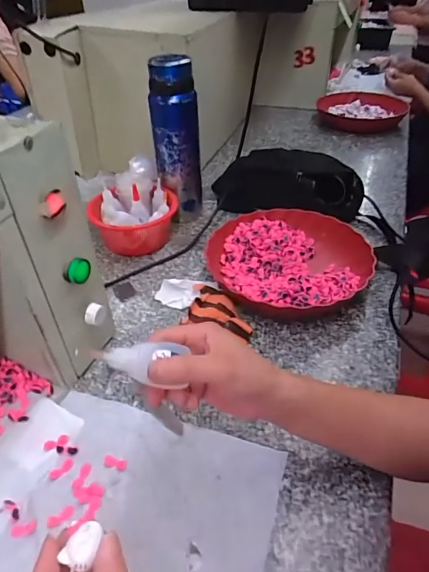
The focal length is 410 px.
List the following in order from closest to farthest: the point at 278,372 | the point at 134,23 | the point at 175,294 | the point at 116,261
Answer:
the point at 278,372, the point at 175,294, the point at 116,261, the point at 134,23

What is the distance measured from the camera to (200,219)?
0.80 meters

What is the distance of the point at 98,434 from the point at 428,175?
4.737 ft

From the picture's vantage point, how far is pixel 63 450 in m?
0.44

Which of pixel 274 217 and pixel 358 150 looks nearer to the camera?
pixel 274 217

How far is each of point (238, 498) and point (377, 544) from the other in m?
0.13

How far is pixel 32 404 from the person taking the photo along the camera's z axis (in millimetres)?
463

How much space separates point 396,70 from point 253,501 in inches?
55.35

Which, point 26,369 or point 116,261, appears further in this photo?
point 116,261

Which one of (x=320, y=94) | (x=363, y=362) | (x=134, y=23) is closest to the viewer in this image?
(x=363, y=362)

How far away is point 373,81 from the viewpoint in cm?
151.4

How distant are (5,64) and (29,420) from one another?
58.85 inches

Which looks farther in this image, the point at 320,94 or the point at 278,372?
the point at 320,94

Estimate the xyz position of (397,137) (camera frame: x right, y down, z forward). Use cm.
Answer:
(48.8, -39.6, 110.4)

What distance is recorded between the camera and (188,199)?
771 millimetres

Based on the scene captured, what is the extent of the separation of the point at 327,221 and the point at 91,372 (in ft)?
1.44

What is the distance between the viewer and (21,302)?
0.42 m

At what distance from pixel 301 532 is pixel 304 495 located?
33 millimetres

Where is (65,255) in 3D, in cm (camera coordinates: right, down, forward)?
(-15.7, -3.2, 43.8)

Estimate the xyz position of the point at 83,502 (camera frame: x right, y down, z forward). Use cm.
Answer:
(-12.5, 20.6, 39.6)

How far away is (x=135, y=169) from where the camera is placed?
0.71 m

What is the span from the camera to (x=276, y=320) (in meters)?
0.58

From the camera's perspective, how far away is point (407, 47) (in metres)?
2.01
